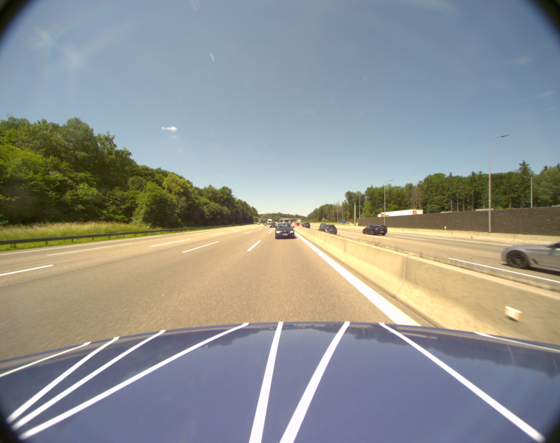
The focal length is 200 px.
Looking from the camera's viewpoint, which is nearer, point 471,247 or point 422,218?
point 471,247

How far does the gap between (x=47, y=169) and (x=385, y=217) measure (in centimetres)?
6810

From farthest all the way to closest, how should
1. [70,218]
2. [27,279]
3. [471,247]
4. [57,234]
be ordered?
[70,218] → [57,234] → [471,247] → [27,279]

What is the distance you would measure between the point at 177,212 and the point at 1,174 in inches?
1027

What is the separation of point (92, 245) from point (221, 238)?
1075 cm

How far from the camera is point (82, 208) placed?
1278 inches

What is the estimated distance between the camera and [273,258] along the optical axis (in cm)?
899

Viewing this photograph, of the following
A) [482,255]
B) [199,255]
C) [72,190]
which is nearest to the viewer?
[199,255]

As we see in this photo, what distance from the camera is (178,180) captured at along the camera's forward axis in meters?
49.7

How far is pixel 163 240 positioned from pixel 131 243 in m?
3.24

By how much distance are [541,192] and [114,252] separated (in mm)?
132056

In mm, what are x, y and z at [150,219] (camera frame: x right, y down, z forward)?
(-24433, -852, 36679)

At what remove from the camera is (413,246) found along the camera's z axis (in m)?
15.5

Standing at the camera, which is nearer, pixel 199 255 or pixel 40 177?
pixel 199 255

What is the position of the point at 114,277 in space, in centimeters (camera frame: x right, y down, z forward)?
(-547, 175, 645)

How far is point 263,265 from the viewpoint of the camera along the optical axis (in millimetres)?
7607

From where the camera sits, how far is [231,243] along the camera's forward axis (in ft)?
51.4

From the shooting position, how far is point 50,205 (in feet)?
92.1

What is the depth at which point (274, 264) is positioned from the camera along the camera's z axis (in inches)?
300

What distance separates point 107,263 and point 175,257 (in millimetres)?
2736

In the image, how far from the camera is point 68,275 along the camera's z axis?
22.2ft

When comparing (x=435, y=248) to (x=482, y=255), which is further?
(x=435, y=248)

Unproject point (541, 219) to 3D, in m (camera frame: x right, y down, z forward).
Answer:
(27.03, -0.42, 20.39)
